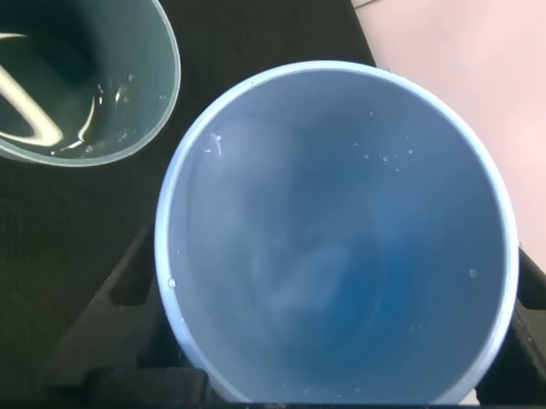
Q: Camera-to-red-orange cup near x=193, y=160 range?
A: This photo doesn't show any red-orange cup.
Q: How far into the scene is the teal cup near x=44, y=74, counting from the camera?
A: Judging by eye, the teal cup near x=44, y=74 is 19.1 cm from the camera.
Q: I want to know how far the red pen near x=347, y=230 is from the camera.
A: I can't find the red pen in this picture.
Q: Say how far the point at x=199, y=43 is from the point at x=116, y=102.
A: The distance of the point at x=199, y=43 from the point at x=116, y=102 is about 9.4 cm.
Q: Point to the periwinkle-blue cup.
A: x=336, y=232
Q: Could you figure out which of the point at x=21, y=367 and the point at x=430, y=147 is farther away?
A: Depth comparison of the point at x=21, y=367 and the point at x=430, y=147: the farther is the point at x=21, y=367.
